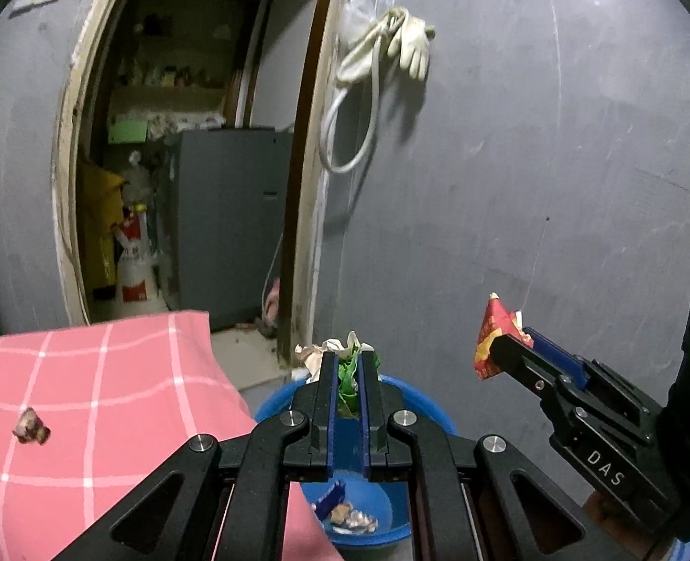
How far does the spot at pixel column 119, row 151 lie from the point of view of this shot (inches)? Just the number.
45.8

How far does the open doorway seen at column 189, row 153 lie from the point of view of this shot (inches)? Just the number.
33.7

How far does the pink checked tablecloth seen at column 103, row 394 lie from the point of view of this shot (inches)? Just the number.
8.3

